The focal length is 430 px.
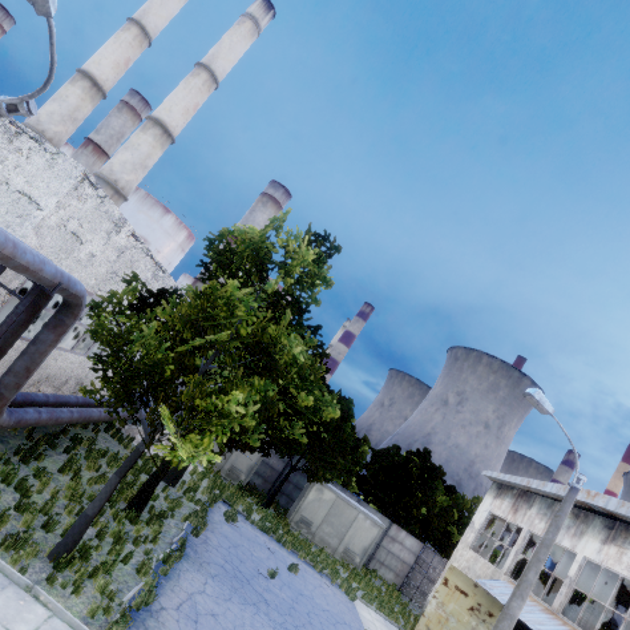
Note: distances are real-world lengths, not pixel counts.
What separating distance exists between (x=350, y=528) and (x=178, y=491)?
1325 centimetres

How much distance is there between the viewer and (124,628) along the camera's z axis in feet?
26.6

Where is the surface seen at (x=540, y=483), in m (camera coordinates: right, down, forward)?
(11.89, 8.99, 22.86)

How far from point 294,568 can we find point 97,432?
10.9m

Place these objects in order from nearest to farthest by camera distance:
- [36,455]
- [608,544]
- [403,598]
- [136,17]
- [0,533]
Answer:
[0,533]
[36,455]
[608,544]
[403,598]
[136,17]

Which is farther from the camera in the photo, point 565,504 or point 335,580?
point 335,580

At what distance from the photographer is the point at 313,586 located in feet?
62.6

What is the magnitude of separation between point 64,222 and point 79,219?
0.55 m

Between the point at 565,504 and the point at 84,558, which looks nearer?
the point at 84,558

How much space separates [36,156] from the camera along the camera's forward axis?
11.6 meters

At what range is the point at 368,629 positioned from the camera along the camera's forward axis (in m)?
18.7

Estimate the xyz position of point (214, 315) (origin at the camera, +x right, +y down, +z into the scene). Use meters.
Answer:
(-2.37, 0.04, 9.81)

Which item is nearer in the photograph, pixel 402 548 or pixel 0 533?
pixel 0 533

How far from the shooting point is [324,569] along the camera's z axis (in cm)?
2272

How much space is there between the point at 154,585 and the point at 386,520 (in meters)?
24.4

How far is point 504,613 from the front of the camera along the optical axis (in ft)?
36.6

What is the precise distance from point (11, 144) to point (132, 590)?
1221 centimetres

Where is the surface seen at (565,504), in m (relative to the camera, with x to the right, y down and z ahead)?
(6.89, 5.27, 11.91)

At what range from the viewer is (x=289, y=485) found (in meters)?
30.9

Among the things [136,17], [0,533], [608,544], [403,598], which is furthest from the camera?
[136,17]

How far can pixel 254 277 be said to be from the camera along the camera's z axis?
10512 millimetres

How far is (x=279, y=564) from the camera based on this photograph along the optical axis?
18942mm

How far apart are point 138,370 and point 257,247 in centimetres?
396
